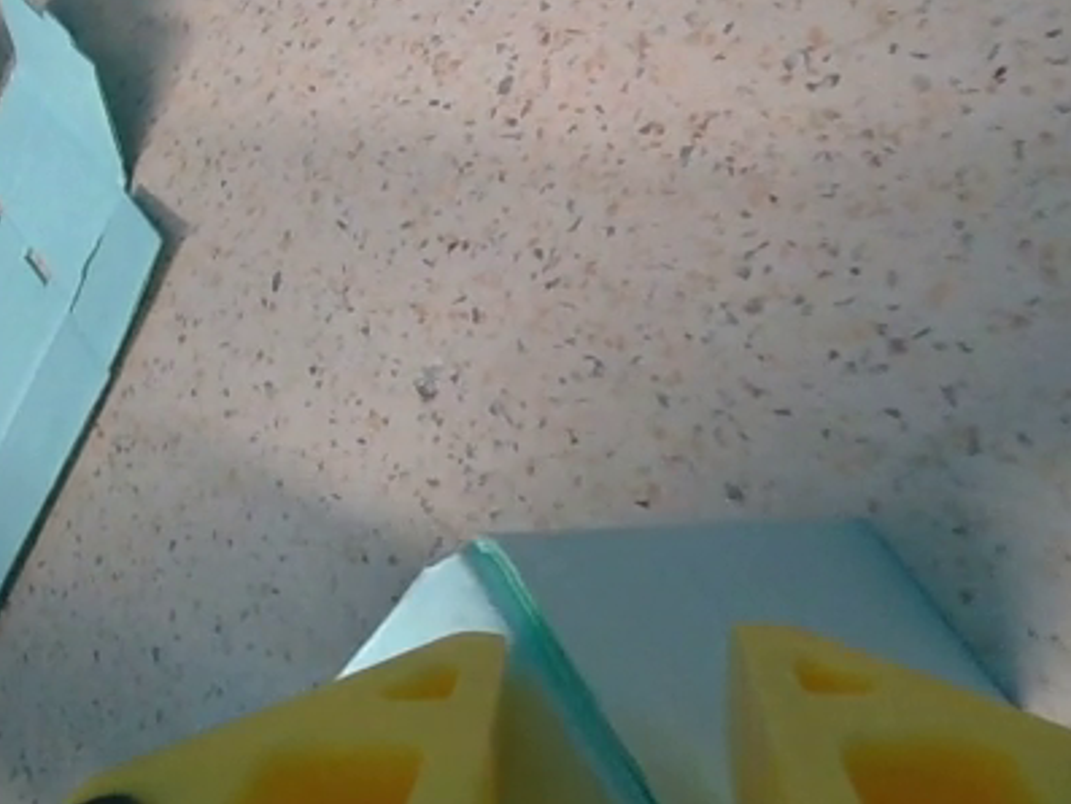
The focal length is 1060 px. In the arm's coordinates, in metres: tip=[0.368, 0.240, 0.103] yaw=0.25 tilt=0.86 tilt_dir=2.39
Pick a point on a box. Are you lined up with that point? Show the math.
Box: pixel (689, 592)
Where the gripper would land, going straight down: (626, 683)
Offset right in the picture ≈ -0.007 m, ignoring height (the point only appears right of the landing spot because of the viewpoint)
Offset up in the picture ≈ 0.007 m
Picture right, in the arm's axes = (cos(yaw), sin(yaw)) = (cos(0.25), sin(0.25)) = (0.969, 0.247)
Picture up, in the arm's axes = (-sin(yaw), cos(yaw)) = (-0.247, 0.969)
Move = offset right × picture right + offset up × picture up = -0.007 × (0.969, 0.247) + 0.007 × (-0.247, 0.969) = (-0.009, 0.005) m
Goal = tip + move = (0.368, 0.240) + (-0.009, 0.005) = (0.359, 0.245) m
Distance to move = √((-0.009)² + 0.005²) = 0.010 m
Lined up (within 0.02 m)? 0.010 < 0.02, so yes
